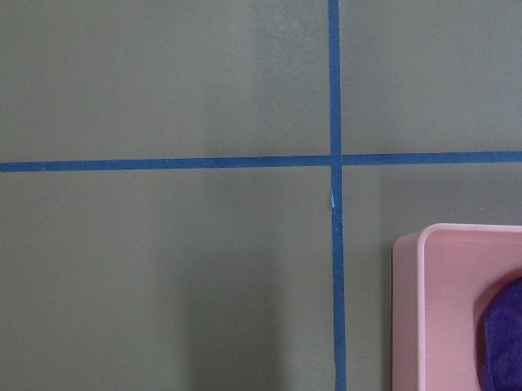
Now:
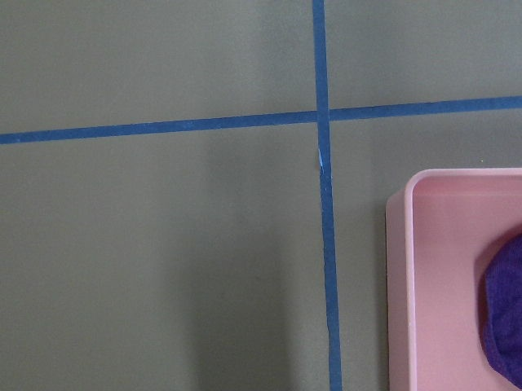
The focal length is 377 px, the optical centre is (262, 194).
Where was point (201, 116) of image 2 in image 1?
[221, 154]
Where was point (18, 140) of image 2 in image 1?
[42, 169]
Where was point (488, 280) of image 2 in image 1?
[487, 322]
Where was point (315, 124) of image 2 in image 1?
[328, 167]
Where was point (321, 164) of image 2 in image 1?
[333, 206]
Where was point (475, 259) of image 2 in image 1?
[474, 300]
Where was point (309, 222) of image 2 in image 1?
[320, 260]
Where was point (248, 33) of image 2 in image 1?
[268, 81]
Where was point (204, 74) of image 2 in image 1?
[225, 116]
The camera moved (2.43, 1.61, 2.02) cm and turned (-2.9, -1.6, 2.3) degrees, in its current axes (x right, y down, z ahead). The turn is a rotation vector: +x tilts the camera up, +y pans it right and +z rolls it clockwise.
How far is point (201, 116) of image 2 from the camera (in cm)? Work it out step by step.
Match in image 1: (221, 154)
Lens distortion: small
With the camera's turn undone = (221, 154) rotated by (2.9, 1.6, -2.3) degrees = (229, 136)
Disparity in x = 229 - 201 = 28 px
Pixels from centre = 229 - 262 = -33 px
Depth = (focal length * move right - pixels from centre * move ahead) / disparity = (377 * 2.43 - (-33) * 2.02) / 28 = (916.11 - (-66.66)) / 28 = 982.77 / 28 = 35.1 cm
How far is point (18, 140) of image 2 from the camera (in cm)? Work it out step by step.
Match in image 1: (42, 169)
Lens distortion: small
With the camera's turn undone = (42, 169) rotated by (2.9, 1.6, -2.3) degrees = (54, 159)
Disparity in x = 54 - 18 = 36 px
Pixels from centre = 54 - 262 = -208 px
Depth = (focal length * move right - pixels from centre * move ahead) / disparity = (377 * 2.43 - (-208) * 2.02) / 36 = (916.11 - (-420.16)) / 36 = 1336.27 / 36 = 37.1 cm
